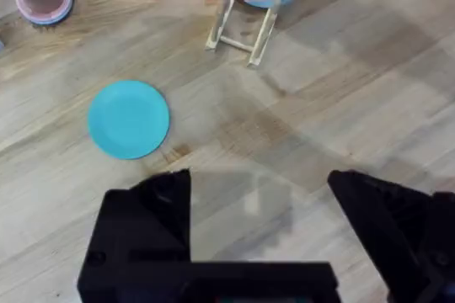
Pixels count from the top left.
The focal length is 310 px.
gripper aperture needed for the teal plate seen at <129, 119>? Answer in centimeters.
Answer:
11.6 cm
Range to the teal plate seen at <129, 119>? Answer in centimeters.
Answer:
43.7 cm
